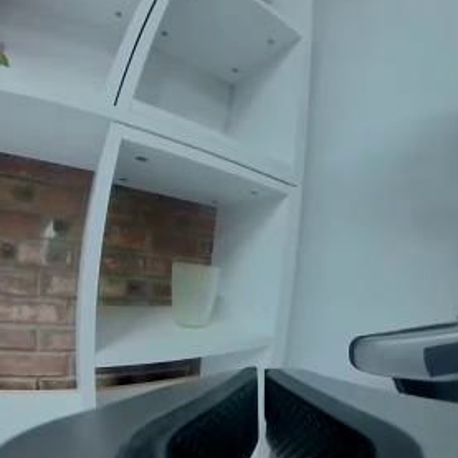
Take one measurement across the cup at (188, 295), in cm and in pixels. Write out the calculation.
Real size ≈ 6.7 cm
Opposite edges: (172, 295), (217, 295)
Size in pixels = 217 - 172 = 45 px
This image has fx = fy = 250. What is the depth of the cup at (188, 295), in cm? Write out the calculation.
Depth = focal length · real size / size in pixels = 250 · 6.7 / 45 = 37.2 cm
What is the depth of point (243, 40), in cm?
42.9
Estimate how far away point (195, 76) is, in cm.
51.9
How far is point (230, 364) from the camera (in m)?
0.456
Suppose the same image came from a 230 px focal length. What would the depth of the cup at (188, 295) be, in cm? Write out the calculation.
Depth = focal length · real size / size in pixels = 230 · 6.7 / 45 = 34.2 cm
